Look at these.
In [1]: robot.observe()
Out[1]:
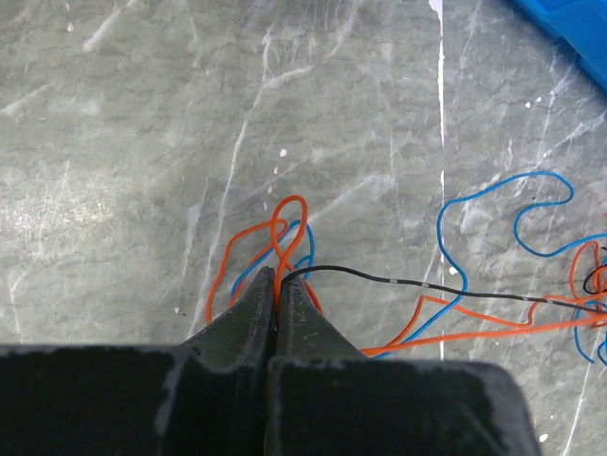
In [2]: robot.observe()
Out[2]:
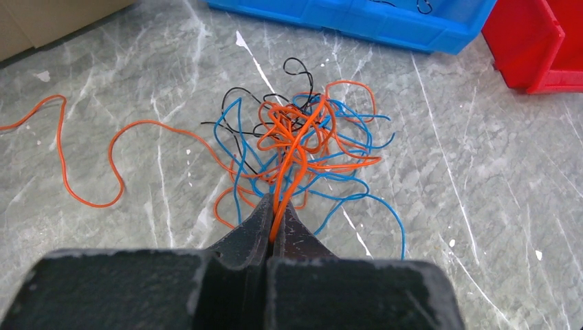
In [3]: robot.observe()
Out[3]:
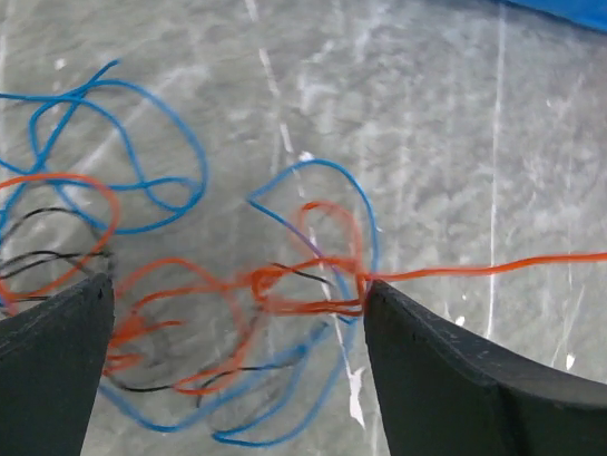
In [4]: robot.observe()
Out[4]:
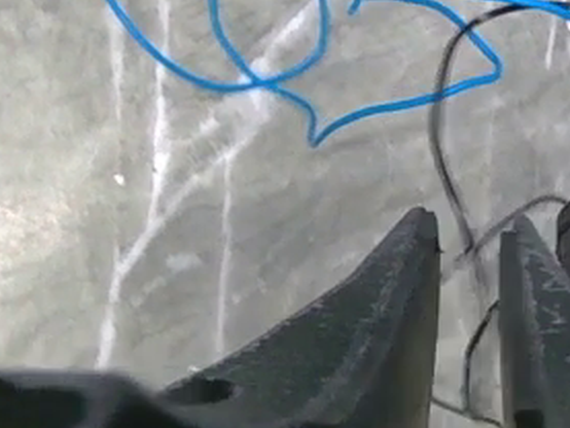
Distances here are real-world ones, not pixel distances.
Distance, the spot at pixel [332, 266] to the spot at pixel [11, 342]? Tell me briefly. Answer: 8.8 cm
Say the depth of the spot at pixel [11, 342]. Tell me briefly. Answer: Depth: 26.5 cm.
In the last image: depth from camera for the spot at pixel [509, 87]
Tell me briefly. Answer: 29.2 cm, roughly.
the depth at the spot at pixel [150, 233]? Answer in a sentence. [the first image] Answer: Its depth is about 19.4 cm.
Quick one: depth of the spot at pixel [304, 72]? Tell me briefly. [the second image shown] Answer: Roughly 31.8 cm.
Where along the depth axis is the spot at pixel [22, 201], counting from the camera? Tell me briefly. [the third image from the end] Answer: About 21.3 cm.
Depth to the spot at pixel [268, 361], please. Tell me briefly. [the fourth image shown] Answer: Somewhere near 8.8 cm.
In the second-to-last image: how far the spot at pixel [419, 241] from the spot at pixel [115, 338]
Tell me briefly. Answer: Roughly 18.1 cm.
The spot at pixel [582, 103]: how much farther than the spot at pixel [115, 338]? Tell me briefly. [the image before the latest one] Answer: Close to 16.3 cm.
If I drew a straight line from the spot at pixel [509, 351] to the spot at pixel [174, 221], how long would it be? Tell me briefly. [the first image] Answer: Looks like 22.8 cm.
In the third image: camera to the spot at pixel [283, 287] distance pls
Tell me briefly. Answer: About 25.1 cm from the camera.
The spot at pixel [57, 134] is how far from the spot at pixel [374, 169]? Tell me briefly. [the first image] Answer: 15.9 cm
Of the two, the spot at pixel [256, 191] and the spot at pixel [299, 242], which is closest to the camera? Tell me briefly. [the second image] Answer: Should be the spot at pixel [299, 242].
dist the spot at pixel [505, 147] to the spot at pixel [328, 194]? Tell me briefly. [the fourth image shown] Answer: roughly 6.2 cm
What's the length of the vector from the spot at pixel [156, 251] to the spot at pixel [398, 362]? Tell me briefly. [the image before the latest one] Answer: Close to 14.2 cm.
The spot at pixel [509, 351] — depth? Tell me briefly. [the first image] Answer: Roughly 27.0 cm.
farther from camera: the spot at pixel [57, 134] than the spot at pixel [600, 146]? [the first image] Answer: No.
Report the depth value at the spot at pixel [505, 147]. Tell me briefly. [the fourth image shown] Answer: About 29.1 cm.
